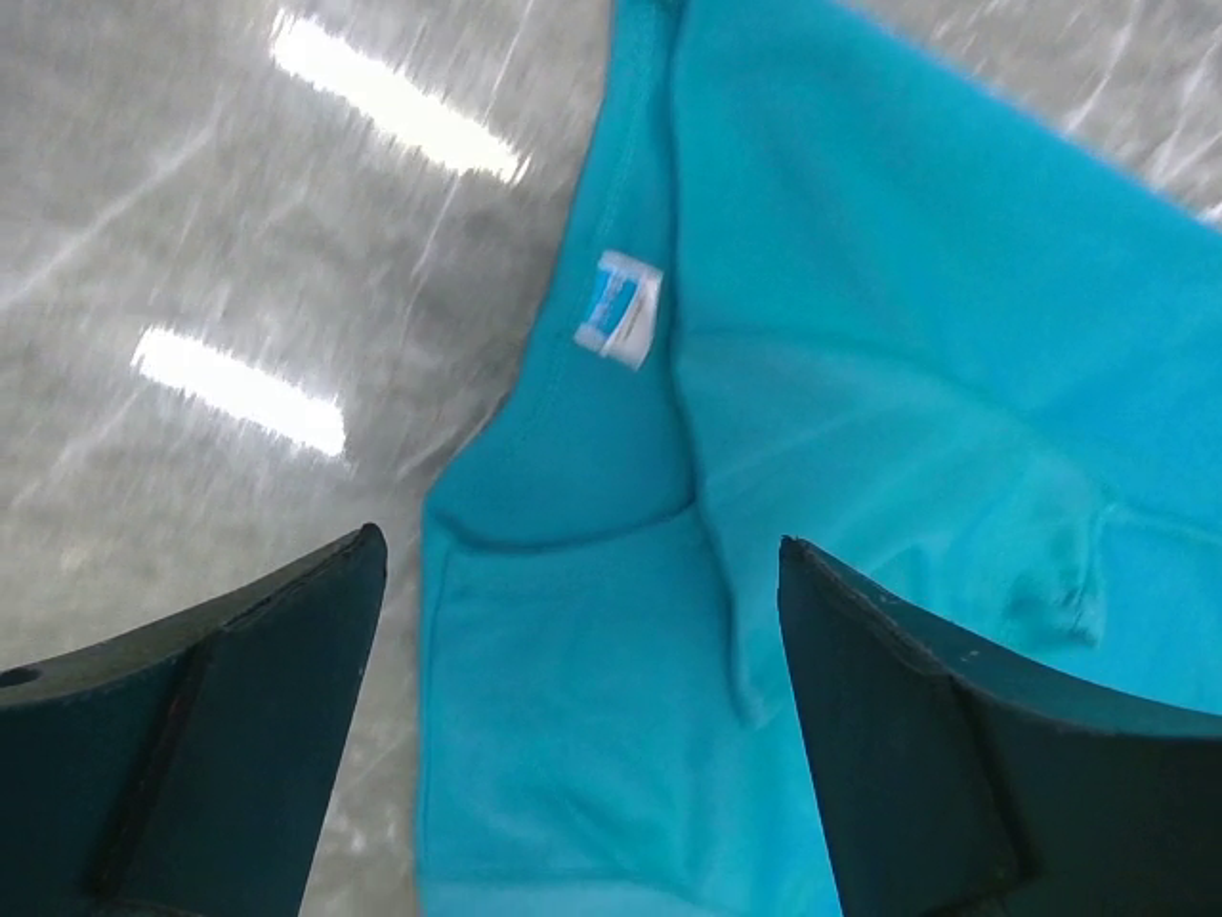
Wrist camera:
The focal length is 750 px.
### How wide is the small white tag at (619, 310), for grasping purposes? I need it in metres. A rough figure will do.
Somewhere near 0.02 m.

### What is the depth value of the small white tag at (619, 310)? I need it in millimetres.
Somewhere near 223 mm.

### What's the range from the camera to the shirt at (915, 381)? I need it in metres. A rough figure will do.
0.25 m, roughly.

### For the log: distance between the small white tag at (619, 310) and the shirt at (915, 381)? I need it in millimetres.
Around 103 mm, point to point.

